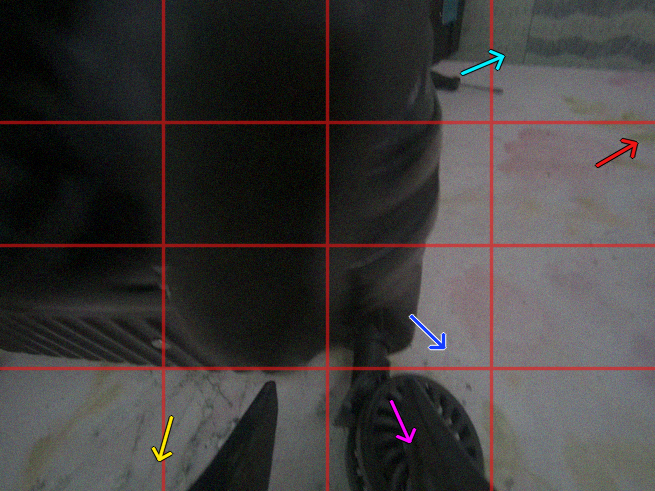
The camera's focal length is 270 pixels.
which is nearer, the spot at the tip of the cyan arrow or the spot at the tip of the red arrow spot at the tip of the red arrow
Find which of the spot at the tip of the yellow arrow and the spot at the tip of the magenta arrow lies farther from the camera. spot at the tip of the yellow arrow
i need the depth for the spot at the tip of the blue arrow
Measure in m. 0.176
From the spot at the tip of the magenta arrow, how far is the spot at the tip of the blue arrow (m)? 0.104
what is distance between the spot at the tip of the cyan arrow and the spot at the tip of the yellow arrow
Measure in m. 0.754
